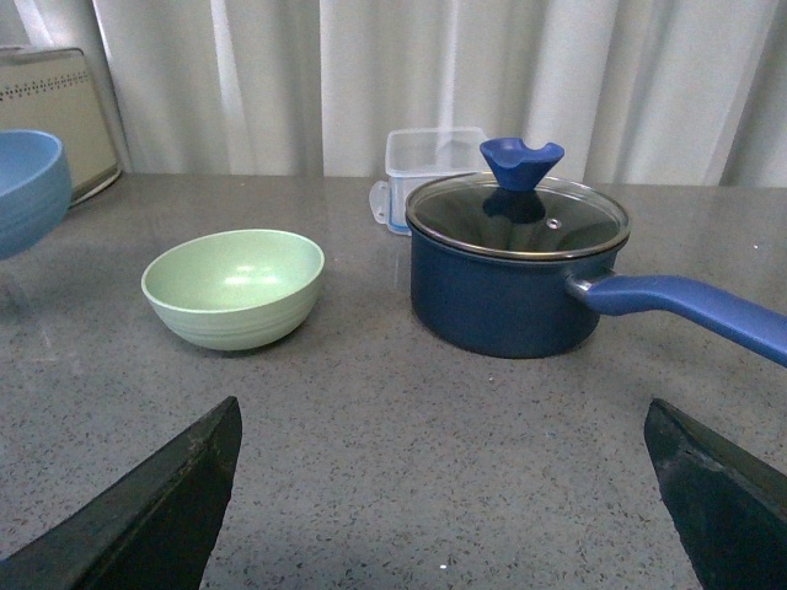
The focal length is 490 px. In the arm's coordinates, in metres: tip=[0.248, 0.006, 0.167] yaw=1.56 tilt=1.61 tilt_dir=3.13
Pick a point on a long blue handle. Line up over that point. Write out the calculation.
Long blue handle: pixel (758, 328)
Spot straight below the gripper: below the picture
Offset right in the picture ≈ 0.167 m
Offset up in the picture ≈ 0.125 m
Picture right, in the arm's axes = (cos(yaw), sin(yaw)) = (cos(1.56), sin(1.56)) = (0.011, 1.000)
Picture up, in the arm's axes = (-sin(yaw), cos(yaw)) = (-1.000, 0.011)
Move = offset right × picture right + offset up × picture up = 0.167 × (0.011, 1.000) + 0.125 × (-1.000, 0.011) = (-0.123, 0.168) m
Target = tip + move = (0.248, 0.006) + (-0.123, 0.168) = (0.125, 0.174) m
Distance to move = √((-0.123)² + 0.168²) = 0.208 m
Lined up before moving (within 0.02 m)? 0.208 ≥ 0.02, so no
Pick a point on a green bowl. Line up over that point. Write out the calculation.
Green bowl: pixel (230, 289)
Spot straight below the gripper: below the picture
Offset right in the picture ≈ -0.156 m
Offset up in the picture ≈ 0.306 m
Picture right, in the arm's axes = (cos(yaw), sin(yaw)) = (cos(1.56), sin(1.56)) = (0.011, 1.000)
Picture up, in the arm's axes = (-sin(yaw), cos(yaw)) = (-1.000, 0.011)
Move = offset right × picture right + offset up × picture up = -0.156 × (0.011, 1.000) + 0.306 × (-1.000, 0.011) = (-0.308, -0.153) m
Target = tip + move = (0.248, 0.006) + (-0.308, -0.153) = (-0.060, -0.147) m
Distance to move = √((-0.308)² + (-0.153)²) = 0.344 m
Lined up before moving (within 0.02 m)? 0.344 ≥ 0.02, so no
